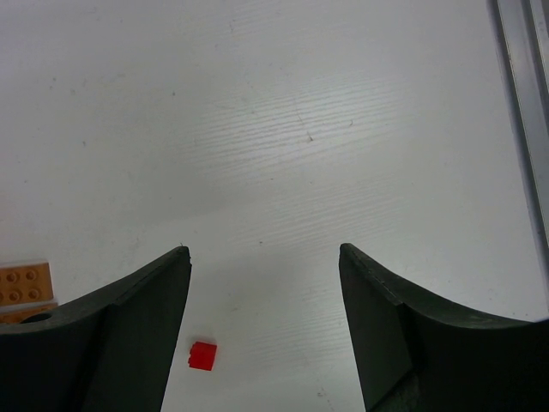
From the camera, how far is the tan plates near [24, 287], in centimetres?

Around 28.2 centimetres

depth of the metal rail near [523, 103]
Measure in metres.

Around 0.298 metres

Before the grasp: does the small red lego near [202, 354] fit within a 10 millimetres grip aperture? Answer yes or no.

No

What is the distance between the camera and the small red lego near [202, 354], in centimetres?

Around 28.7 centimetres

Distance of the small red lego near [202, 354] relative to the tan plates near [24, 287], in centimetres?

Around 16.0 centimetres

